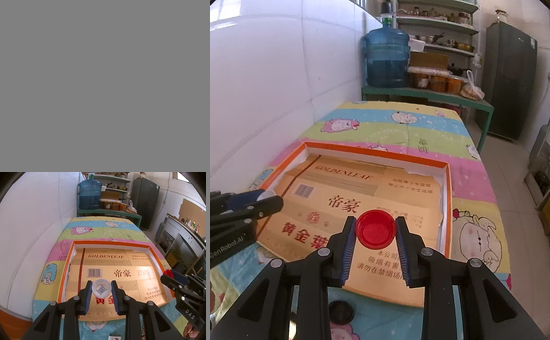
### Find which of the red cap at column 167, row 272 and the striped cartoon cloth at column 103, row 228 lies farther from the camera.
striped cartoon cloth

### The surface at column 132, row 247 — depth in centimetres? Just the number.
28.4

### Find out if the white bottle cap at column 101, row 288 is farther than 5.8 cm from the camera
yes

### How far from the camera would you say the surface at column 44, row 254 is in centimetres? Just the number.
22.1

